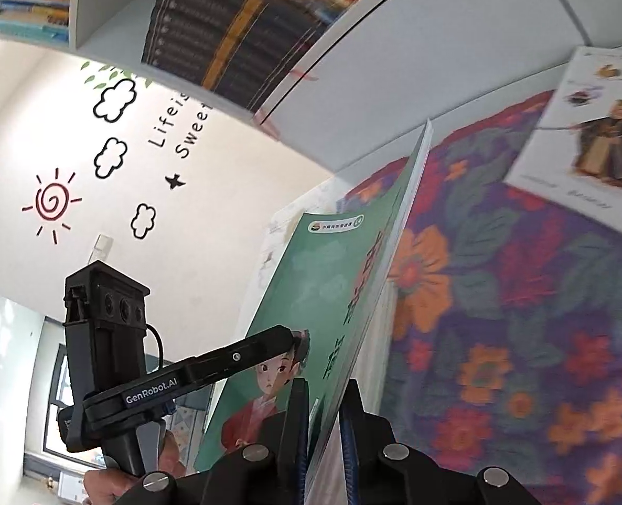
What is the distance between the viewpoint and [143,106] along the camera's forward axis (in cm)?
153.0

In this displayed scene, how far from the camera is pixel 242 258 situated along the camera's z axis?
1.64m

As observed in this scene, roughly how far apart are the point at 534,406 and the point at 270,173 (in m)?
1.80

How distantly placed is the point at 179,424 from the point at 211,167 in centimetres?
139.6

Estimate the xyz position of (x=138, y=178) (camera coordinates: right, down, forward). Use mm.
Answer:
(-876, -412, 1468)

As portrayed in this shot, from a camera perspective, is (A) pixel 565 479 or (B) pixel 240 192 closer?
(A) pixel 565 479

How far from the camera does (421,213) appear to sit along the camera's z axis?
1.076 feet

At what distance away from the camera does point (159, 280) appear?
143.0 cm

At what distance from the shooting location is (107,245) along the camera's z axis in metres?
1.34

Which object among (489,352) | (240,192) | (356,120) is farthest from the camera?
(240,192)

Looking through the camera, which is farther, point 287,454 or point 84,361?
point 84,361

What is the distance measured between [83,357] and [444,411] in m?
0.26

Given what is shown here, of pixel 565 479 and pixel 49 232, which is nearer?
pixel 565 479

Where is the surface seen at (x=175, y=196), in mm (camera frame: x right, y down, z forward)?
(-689, -307, 1549)

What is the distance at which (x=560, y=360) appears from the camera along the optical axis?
0.15 meters

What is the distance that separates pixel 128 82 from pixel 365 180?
1.78 m

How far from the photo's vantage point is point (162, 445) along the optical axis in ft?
0.58

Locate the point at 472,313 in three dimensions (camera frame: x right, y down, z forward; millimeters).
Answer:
(126, 44, 228)

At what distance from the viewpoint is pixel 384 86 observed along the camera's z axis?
15.57 inches

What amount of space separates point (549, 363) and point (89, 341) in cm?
29.7

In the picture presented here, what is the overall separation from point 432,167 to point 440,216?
0.08 metres

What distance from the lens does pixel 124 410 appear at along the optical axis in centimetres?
14.9

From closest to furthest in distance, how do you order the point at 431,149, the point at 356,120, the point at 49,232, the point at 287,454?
the point at 287,454 < the point at 431,149 < the point at 356,120 < the point at 49,232
